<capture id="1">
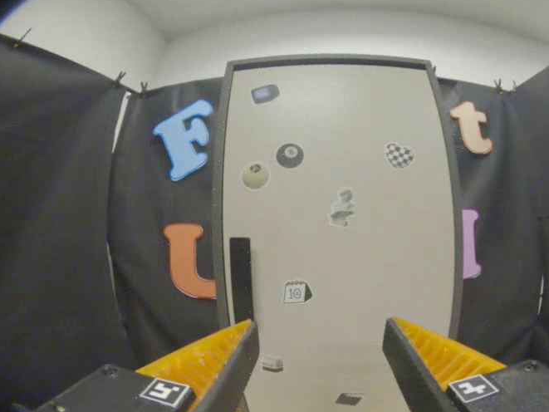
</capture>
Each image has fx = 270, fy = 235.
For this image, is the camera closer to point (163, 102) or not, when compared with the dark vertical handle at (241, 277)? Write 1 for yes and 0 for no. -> 0
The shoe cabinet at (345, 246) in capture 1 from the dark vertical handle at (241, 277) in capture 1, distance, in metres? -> about 0.157 metres
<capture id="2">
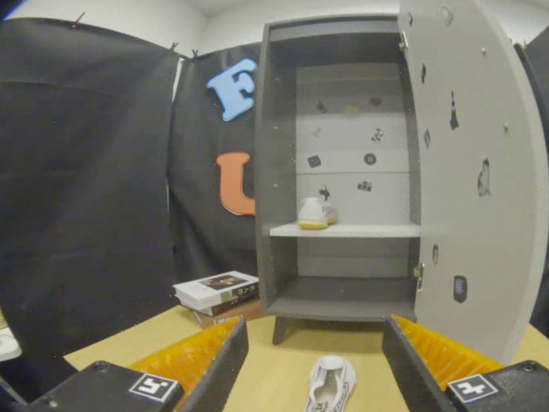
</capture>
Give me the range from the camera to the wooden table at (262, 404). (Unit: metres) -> about 0.364 metres
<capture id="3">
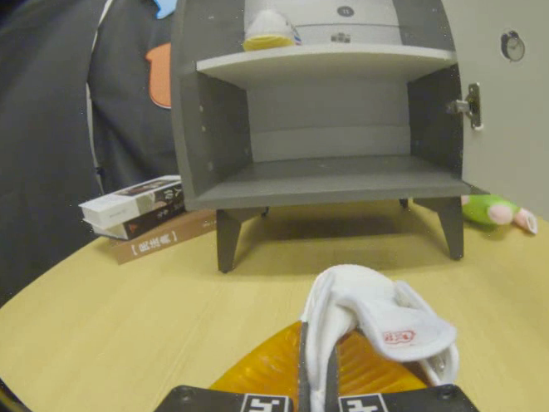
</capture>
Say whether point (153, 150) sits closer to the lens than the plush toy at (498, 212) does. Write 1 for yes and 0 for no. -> 0
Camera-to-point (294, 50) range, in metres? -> about 0.280 metres
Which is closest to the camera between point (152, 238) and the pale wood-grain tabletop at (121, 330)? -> the pale wood-grain tabletop at (121, 330)
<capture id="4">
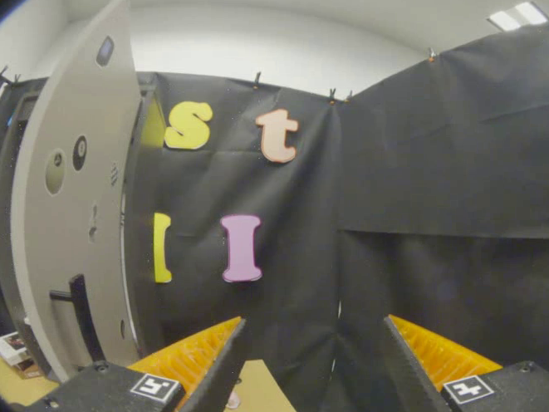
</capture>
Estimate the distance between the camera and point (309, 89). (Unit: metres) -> about 1.349 metres
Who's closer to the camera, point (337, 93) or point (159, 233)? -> point (159, 233)
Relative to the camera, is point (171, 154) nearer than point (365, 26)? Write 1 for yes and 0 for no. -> 1
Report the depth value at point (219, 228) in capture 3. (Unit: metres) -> about 0.364 metres
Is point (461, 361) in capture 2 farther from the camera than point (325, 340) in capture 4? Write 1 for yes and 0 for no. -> 0
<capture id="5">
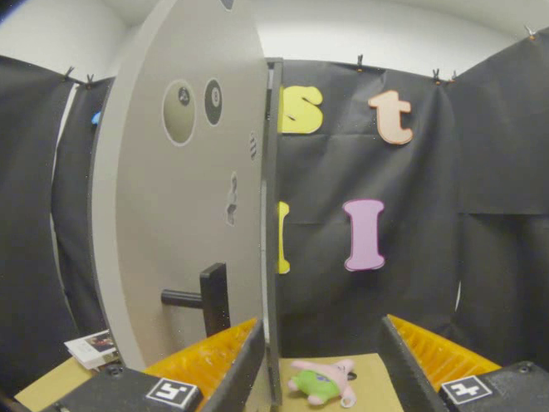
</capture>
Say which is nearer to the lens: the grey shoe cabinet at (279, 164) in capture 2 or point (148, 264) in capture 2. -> the grey shoe cabinet at (279, 164) in capture 2
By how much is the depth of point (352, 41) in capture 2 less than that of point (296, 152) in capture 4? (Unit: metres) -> 0.681 metres
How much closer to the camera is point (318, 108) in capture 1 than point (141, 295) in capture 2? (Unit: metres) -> 0.652 metres
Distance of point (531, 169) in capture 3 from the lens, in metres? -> about 0.152 metres
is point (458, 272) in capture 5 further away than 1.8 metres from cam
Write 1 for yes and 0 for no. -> 0
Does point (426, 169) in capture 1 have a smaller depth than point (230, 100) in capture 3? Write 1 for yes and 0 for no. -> 1
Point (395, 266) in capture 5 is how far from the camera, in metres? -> about 1.057 metres
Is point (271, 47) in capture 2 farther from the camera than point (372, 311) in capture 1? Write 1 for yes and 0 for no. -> 1
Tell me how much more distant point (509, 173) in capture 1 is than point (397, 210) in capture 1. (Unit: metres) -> about 0.456 metres
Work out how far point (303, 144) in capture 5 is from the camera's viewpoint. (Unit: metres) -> about 1.114 metres
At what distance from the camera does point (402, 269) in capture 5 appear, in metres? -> about 1.053 metres
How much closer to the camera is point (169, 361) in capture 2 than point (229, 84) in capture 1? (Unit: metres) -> 0.344 metres
